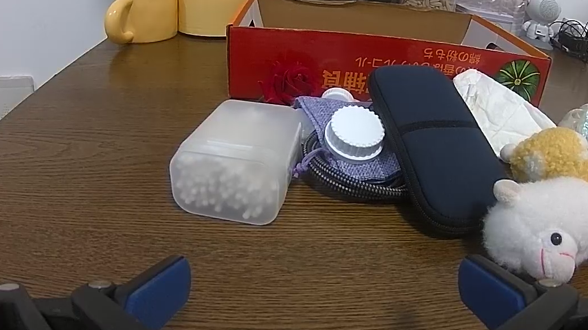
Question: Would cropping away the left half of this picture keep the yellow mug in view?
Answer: no

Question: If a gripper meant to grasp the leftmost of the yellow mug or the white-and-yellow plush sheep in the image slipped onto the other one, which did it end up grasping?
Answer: the white-and-yellow plush sheep

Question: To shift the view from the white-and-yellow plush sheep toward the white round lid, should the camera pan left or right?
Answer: left

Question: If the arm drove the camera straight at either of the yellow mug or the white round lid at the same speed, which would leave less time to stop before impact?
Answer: the white round lid

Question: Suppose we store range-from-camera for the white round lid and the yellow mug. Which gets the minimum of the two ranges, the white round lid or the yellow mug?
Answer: the white round lid

